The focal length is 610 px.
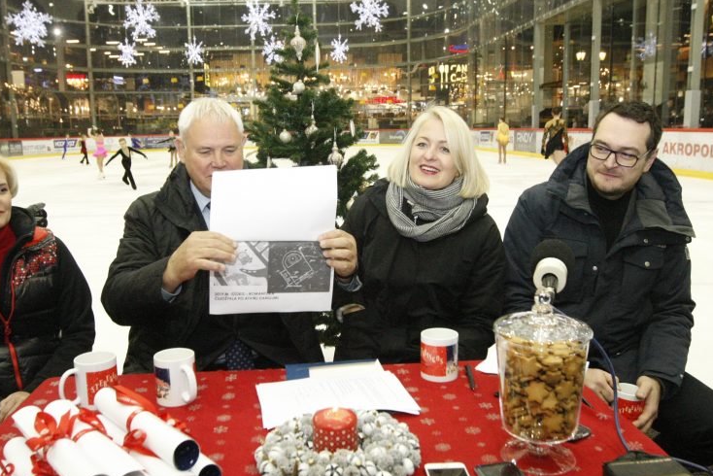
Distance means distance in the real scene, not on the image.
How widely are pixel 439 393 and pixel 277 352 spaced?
29.1 inches

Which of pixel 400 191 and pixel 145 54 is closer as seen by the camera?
pixel 400 191

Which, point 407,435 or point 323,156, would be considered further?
point 323,156

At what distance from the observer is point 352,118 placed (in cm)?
323

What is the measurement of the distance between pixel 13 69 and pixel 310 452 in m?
29.6

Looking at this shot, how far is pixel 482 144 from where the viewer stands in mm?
25026

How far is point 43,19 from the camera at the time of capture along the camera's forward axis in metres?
24.9

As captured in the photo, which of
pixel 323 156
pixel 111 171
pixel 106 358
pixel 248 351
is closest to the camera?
pixel 106 358

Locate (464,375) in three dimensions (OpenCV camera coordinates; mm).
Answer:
(256, 326, 1462)

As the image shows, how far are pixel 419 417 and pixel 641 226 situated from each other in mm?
1106

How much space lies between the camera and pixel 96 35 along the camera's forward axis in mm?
31013

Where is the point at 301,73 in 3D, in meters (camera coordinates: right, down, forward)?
(-0.28, -0.83, 3.09)

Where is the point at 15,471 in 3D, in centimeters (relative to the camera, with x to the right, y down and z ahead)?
(-49, 34, 87)

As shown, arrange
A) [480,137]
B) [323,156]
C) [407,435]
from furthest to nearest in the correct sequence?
[480,137], [323,156], [407,435]

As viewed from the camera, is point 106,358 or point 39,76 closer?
point 106,358

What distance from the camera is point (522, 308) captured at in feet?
6.49

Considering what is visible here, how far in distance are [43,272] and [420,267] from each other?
122 centimetres

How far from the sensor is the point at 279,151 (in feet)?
10.2

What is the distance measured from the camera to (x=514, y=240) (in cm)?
214

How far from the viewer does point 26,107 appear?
87.7 ft

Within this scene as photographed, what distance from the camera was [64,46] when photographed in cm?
2990

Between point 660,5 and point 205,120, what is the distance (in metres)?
15.8

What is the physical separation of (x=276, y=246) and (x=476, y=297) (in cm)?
83
